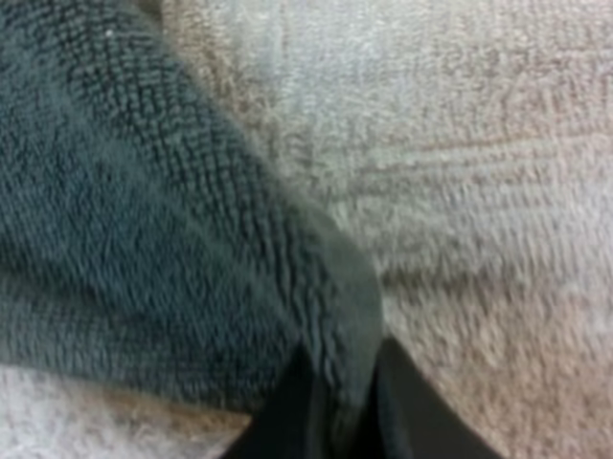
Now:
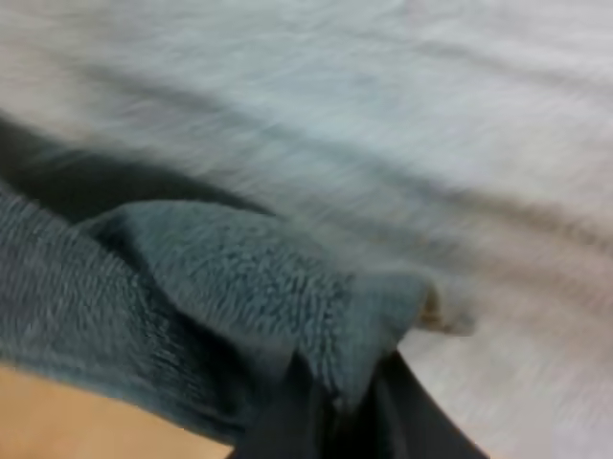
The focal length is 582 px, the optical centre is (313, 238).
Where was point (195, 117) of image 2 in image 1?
out of view
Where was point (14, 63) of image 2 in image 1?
out of view
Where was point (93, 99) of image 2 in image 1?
out of view
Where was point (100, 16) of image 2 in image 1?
out of view
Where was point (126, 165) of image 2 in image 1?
out of view
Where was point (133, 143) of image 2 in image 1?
out of view
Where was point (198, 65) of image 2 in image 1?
out of view
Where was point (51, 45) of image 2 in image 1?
out of view
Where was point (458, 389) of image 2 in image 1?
out of view
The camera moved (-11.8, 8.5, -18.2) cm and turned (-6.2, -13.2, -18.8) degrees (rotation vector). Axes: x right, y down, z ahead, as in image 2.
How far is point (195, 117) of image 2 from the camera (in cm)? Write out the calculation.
Match in image 1: out of view, so can't triangulate
Estimated depth ≈ 39.5 cm
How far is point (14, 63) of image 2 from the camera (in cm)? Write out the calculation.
Match in image 1: out of view, so can't triangulate
Estimated depth ≈ 44.2 cm
